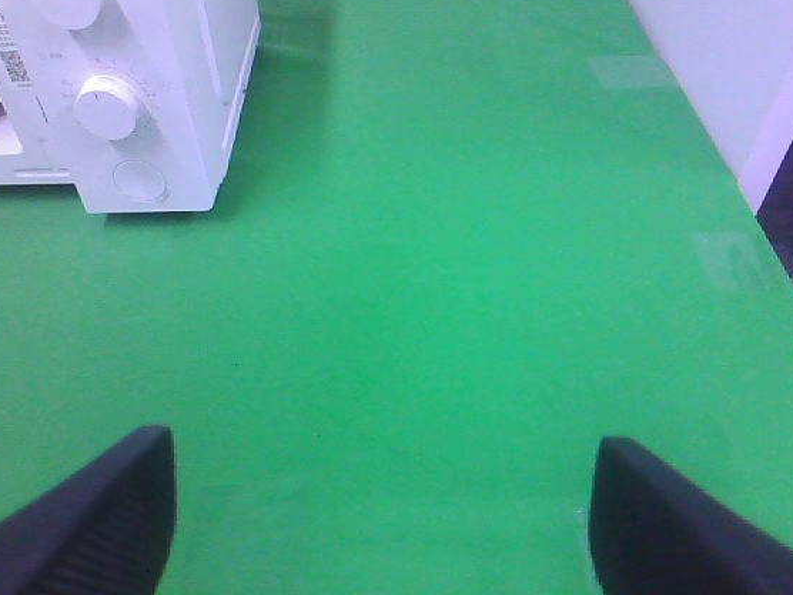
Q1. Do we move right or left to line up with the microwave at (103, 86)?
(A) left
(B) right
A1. A

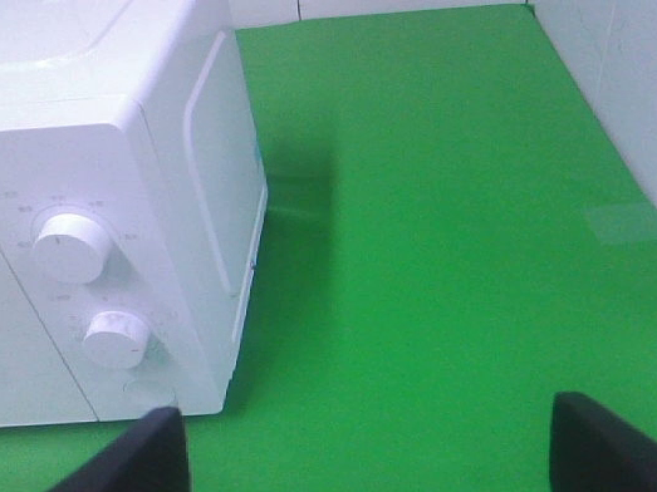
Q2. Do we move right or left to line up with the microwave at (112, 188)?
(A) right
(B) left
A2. B

